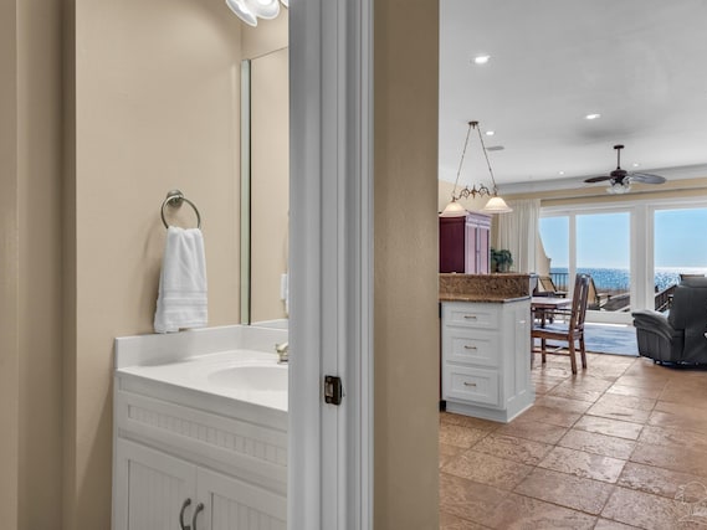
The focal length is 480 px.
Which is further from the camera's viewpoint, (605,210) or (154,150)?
(605,210)

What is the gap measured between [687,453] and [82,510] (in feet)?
10.2

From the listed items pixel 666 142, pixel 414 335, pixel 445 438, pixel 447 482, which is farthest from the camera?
pixel 666 142

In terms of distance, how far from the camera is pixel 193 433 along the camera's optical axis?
145cm

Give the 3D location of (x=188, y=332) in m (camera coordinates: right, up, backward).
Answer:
(-0.69, -0.28, -1.99)

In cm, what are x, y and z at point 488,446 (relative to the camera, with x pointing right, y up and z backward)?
(84, -112, -294)

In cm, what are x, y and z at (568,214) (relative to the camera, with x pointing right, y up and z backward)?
(413, 98, -913)

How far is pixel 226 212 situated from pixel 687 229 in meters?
8.64

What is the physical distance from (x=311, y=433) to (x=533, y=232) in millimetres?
8806

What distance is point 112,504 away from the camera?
176 cm

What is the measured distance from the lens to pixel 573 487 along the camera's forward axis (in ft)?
7.78

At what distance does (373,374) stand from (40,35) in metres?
1.66

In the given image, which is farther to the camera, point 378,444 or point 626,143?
point 626,143

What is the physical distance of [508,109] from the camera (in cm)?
493

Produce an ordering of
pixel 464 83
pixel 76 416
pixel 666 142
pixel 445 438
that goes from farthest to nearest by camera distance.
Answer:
pixel 666 142
pixel 464 83
pixel 445 438
pixel 76 416

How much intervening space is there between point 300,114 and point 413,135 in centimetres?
36

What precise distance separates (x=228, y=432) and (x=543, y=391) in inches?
140

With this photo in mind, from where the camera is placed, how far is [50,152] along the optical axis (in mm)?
1696

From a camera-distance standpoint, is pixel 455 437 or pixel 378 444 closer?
pixel 378 444

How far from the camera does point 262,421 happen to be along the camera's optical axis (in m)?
1.26

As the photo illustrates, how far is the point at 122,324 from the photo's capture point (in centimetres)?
180

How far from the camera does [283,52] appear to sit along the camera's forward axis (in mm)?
2131

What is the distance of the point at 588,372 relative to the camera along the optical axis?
4.95 m
